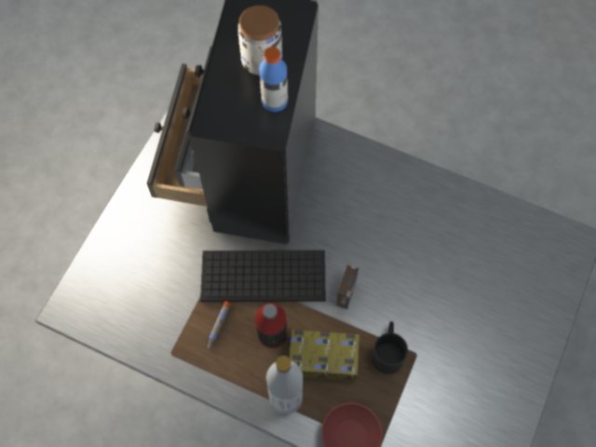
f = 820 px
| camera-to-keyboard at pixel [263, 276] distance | 1.98 meters. |
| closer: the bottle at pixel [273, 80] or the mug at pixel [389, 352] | The bottle. |
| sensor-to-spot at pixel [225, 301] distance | 1.97 meters. |
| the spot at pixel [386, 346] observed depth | 1.92 meters. |
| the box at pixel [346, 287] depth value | 1.89 meters. |
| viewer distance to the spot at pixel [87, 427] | 2.56 meters. |
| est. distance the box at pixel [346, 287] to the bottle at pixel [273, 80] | 0.56 meters. |
